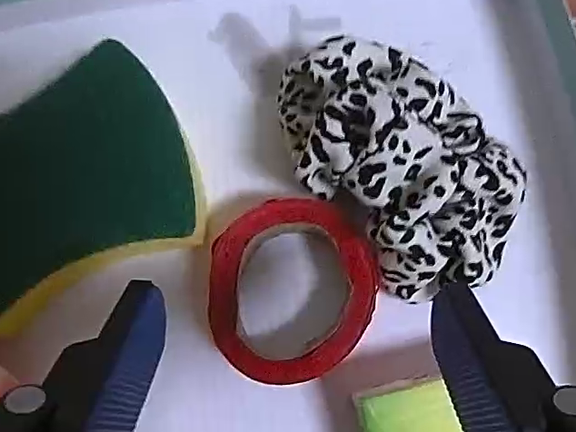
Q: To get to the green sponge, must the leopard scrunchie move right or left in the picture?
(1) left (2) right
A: (1) left
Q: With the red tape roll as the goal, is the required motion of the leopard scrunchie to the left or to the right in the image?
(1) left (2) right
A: (1) left
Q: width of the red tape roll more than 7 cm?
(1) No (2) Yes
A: (1) No
